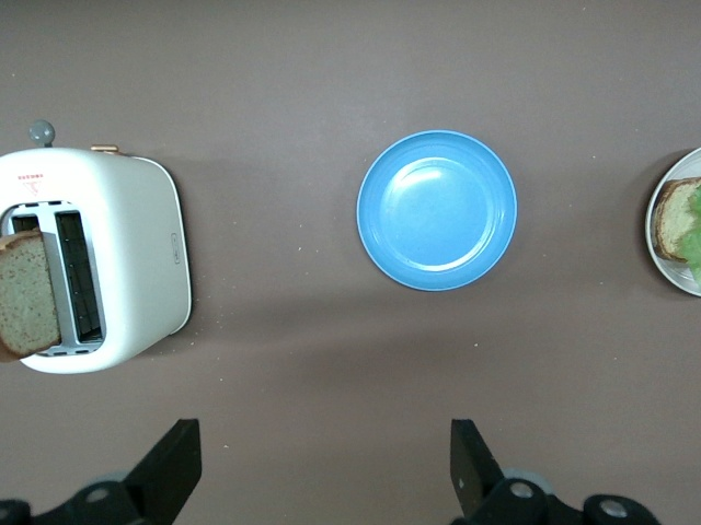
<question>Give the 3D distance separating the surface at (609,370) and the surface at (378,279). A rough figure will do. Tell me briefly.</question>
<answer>Estimated: 13 in.</answer>
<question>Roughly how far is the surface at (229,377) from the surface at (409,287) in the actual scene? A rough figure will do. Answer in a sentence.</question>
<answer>It comes to 11 in.</answer>
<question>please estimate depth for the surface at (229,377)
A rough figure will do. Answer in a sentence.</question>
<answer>It's roughly 23 in from the lens.</answer>
